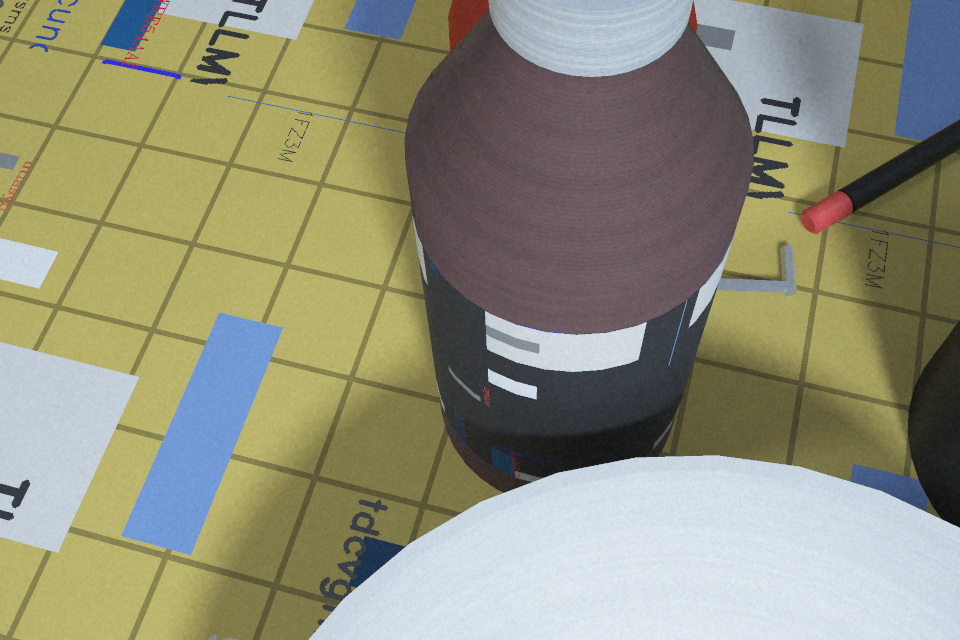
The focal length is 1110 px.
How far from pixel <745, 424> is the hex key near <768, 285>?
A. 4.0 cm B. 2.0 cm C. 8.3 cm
A
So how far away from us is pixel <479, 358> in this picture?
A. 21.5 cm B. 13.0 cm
A
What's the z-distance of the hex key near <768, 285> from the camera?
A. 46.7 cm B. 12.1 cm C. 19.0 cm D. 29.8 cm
D
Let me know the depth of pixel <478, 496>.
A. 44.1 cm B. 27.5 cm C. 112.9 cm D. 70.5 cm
B
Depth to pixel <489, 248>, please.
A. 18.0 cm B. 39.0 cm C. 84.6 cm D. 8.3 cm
A
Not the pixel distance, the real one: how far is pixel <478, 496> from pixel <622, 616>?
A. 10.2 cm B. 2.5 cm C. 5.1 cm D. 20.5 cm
C
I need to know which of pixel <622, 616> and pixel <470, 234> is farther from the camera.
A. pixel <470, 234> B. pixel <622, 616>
B
